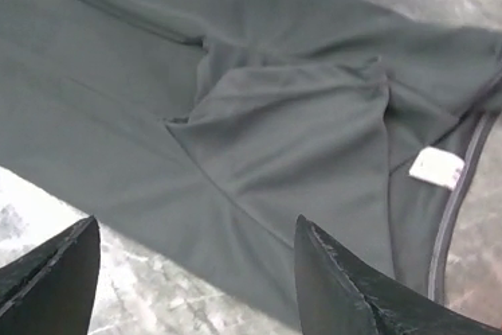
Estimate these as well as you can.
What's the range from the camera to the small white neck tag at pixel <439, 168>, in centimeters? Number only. 35.2
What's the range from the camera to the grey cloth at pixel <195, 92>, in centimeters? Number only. 38.9
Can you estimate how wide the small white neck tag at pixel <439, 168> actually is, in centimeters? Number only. 3.1
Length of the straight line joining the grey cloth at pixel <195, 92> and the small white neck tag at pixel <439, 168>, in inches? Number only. 7.0
